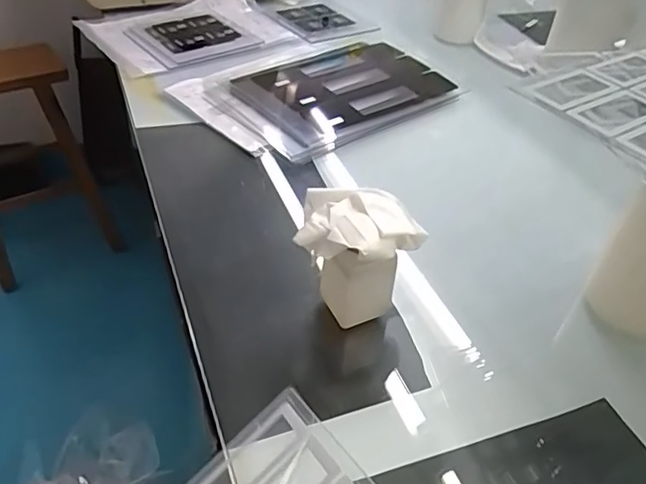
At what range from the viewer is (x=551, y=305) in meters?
0.887

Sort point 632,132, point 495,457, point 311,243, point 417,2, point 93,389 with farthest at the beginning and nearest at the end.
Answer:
point 93,389, point 417,2, point 495,457, point 311,243, point 632,132

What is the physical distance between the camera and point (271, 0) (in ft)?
3.904

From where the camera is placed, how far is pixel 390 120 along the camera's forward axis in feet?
2.661

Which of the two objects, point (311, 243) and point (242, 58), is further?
point (242, 58)

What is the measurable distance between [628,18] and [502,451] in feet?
2.060

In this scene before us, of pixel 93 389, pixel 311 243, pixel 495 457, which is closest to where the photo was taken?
pixel 311 243

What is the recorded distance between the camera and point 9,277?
1.629 m

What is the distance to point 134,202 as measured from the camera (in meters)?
1.715

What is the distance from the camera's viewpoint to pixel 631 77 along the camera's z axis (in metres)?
0.456

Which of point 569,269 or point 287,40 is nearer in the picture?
point 569,269

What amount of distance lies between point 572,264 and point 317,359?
538 mm

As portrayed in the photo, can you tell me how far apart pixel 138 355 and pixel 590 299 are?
1407mm

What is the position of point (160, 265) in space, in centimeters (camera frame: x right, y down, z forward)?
(-48.7, 7.2, 167.2)

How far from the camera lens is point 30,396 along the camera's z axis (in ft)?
5.150

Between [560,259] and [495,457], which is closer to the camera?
[495,457]

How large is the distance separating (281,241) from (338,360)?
0.141m

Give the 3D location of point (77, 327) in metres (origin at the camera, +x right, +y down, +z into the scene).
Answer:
(-0.720, 0.253, 1.647)

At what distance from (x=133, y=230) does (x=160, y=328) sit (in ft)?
1.007

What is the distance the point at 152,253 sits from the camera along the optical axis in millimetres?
1671

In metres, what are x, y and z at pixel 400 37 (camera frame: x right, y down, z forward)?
(0.217, -0.572, 1.525)

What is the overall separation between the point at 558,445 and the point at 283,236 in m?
0.437

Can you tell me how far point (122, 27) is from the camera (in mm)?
1044
